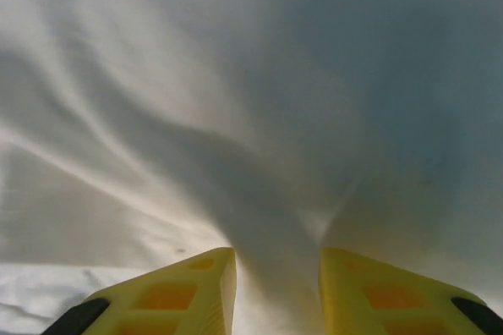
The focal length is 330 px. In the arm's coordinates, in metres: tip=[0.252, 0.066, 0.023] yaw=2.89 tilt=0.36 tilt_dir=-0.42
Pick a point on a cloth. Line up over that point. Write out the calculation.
Cloth: at (276, 96)
Where the gripper would land: (291, 233)
Error right in the picture ~ -0.004 m
Error up in the picture ~ 0.044 m
Picture right, in the arm's axes = (cos(yaw), sin(yaw)) = (cos(2.89), sin(2.89)) = (-0.969, 0.249)
Picture up, in the arm's axes = (-sin(yaw), cos(yaw)) = (-0.249, -0.969)
Move = error right * picture right + error up * picture up = -0.004 * (-0.969, 0.249) + 0.044 * (-0.249, -0.969) = (-0.007, -0.044) m
Goal = tip + move = (0.252, 0.066) + (-0.007, -0.044) = (0.245, 0.022) m
Length of the move = sqrt((-0.007)**2 + (-0.044)**2) = 0.045 m
Lined up already (within 0.02 m)? 0.045 >= 0.02, so no
